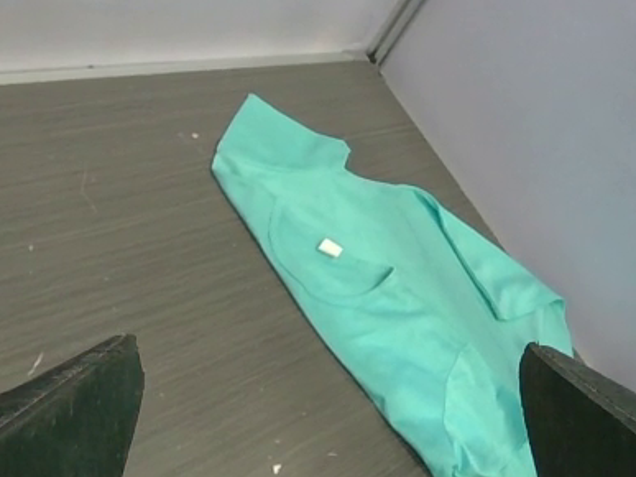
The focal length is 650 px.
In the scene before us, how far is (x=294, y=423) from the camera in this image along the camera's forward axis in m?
0.652

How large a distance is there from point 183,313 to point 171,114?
28.4 cm

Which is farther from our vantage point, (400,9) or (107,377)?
(400,9)

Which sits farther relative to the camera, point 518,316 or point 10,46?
point 518,316

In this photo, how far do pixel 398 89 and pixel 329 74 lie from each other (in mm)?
159

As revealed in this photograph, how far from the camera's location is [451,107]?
3.498 ft

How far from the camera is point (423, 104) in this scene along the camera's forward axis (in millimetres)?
1106

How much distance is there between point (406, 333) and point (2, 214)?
46.2cm

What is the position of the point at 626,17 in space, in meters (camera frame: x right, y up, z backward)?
(0.400, 0.286, -0.831)

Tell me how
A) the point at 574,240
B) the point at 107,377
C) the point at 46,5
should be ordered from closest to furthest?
the point at 107,377, the point at 46,5, the point at 574,240

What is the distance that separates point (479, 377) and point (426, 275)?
152 mm

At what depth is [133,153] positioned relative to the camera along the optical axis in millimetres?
764

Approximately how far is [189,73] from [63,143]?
0.227 m

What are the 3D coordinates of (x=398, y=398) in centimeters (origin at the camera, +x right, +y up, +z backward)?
(9.1, -18.0, -71.2)

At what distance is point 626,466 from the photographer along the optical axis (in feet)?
0.296

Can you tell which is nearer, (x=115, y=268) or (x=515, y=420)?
(x=115, y=268)

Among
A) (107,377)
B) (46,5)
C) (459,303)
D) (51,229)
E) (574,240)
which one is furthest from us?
(574,240)

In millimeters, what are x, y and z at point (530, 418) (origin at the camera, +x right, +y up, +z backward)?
(46, -39, -136)

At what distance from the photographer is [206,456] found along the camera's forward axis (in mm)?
593

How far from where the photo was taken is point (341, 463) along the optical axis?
2.127 ft

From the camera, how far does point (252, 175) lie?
2.678 ft

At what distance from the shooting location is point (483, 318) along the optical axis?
86.5 centimetres

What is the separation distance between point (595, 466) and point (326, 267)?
688 mm
